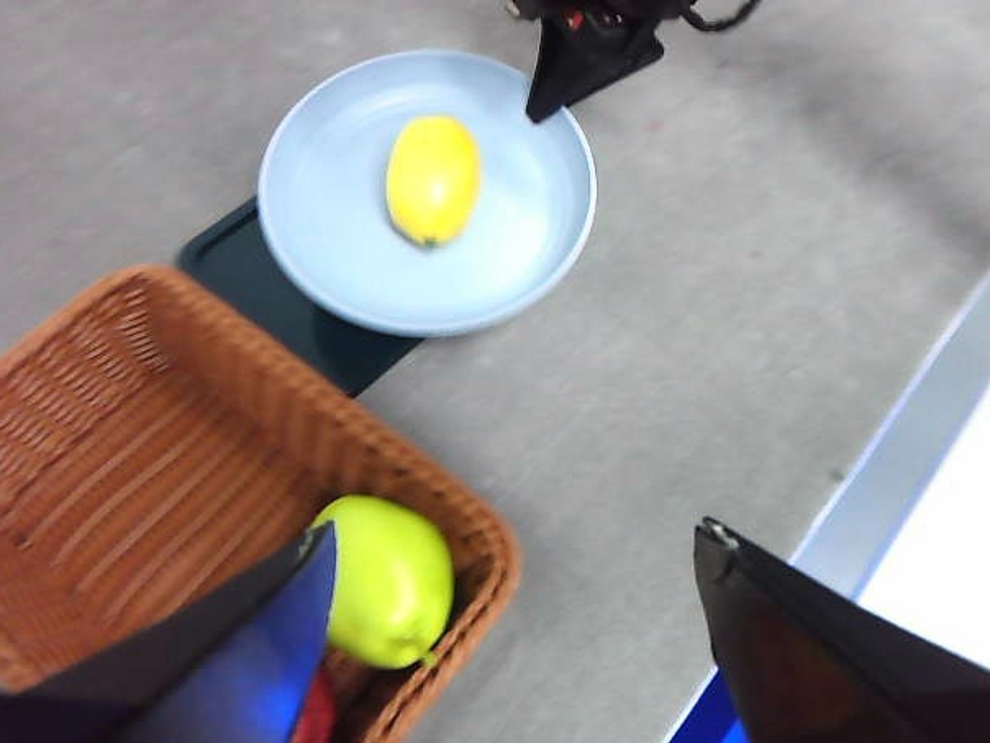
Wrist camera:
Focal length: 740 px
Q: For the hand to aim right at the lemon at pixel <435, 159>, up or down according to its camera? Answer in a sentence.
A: To point straight at the lemon at pixel <435, 159>, the robot's hand shifts in its camera picture up.
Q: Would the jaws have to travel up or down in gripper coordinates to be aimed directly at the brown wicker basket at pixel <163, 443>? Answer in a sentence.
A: In the tool frame, the vertical direction toward the brown wicker basket at pixel <163, 443> is down.
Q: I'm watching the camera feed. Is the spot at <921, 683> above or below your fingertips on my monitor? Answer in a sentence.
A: The spot at <921, 683> appears below the fingertips in the picture.
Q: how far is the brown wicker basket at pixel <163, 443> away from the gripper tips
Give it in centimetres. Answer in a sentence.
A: The gap from the gripper tips to the brown wicker basket at pixel <163, 443> is around 36.4 centimetres.
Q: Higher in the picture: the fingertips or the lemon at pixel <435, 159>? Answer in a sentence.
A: In the picture, the lemon at pixel <435, 159> appears higher than the fingertips.
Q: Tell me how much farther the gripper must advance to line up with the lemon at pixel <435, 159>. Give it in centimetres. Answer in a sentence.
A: The approach depth from the fingertips to the lemon at pixel <435, 159> is about 37.4 centimetres.
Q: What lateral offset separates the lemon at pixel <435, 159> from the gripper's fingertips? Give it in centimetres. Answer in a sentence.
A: The side-to-side move that centers the gripper on the lemon at pixel <435, 159> is 5.2 centimetres left.
